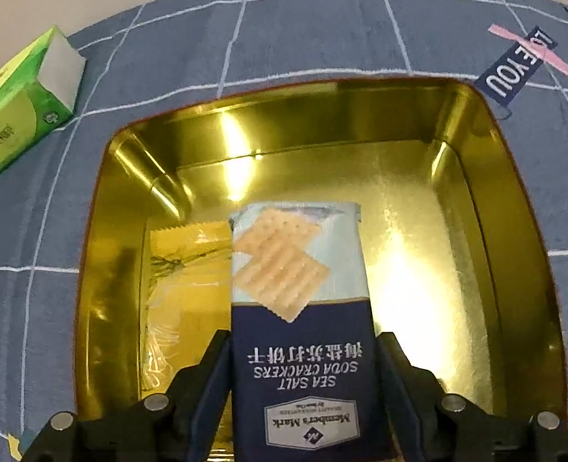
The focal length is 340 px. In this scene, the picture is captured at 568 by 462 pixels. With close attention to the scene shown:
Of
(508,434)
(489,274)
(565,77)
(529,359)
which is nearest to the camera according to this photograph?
(508,434)

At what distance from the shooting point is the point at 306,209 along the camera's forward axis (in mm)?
129

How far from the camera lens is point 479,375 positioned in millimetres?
120

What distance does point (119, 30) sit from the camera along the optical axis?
279mm

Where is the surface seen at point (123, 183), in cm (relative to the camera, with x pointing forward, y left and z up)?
(15.2, 8.0, 2.4)

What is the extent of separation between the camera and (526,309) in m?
0.10

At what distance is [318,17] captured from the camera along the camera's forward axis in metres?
0.22

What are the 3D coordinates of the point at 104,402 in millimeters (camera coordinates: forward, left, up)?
(110, 76, -69)

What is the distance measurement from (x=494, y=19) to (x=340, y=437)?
1.041 ft

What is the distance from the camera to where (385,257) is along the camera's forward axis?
0.485 feet

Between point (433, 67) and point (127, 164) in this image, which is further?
point (433, 67)

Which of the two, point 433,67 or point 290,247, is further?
point 433,67

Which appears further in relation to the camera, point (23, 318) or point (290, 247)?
point (23, 318)

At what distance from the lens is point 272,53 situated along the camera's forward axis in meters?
0.21

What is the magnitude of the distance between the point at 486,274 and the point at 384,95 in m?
0.10

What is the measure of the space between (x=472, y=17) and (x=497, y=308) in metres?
0.24

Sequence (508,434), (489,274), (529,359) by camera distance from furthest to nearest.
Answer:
(489,274) > (529,359) > (508,434)

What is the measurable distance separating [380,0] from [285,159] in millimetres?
182

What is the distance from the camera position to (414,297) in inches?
5.47

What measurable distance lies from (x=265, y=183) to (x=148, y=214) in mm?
65

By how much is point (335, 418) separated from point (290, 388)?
0.02 meters

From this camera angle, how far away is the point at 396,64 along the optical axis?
0.632 feet

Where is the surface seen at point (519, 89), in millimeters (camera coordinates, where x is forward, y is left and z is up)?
(172, -158, 100)
